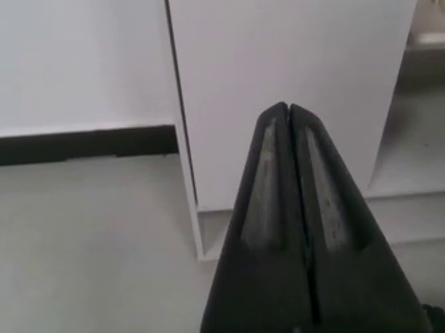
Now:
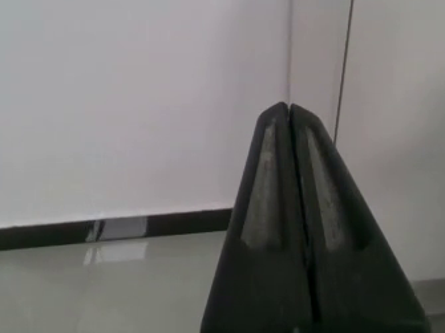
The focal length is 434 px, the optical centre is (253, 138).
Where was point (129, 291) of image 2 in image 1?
out of view
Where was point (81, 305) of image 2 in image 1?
out of view
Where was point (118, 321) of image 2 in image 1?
out of view
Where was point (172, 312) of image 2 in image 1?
[36, 247]
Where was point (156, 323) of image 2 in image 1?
[14, 259]
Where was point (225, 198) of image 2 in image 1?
[112, 116]
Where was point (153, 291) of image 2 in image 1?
[18, 223]
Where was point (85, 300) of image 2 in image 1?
out of view
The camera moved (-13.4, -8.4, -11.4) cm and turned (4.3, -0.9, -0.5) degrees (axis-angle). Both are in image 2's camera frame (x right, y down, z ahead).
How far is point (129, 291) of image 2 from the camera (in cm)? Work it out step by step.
In image 1: out of view, so can't triangulate
Depth by eye ≈ 63.9 cm
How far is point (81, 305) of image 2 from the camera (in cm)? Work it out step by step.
In image 1: out of view, so can't triangulate
Depth by eye ≈ 62.0 cm
